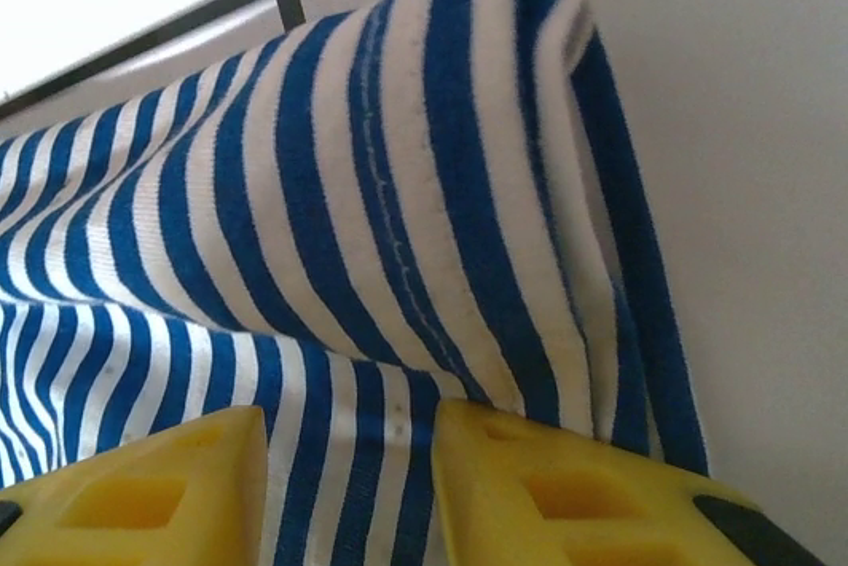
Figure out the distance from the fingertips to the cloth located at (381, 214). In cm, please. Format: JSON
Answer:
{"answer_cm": 4.0}
